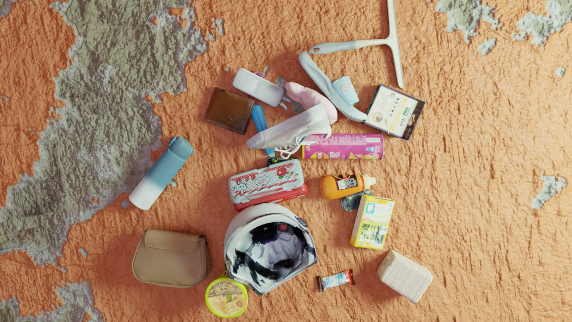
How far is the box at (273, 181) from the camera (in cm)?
109.5
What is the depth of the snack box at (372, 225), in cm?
109.9
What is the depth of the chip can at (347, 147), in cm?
108.2
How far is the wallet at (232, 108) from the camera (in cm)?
110.2
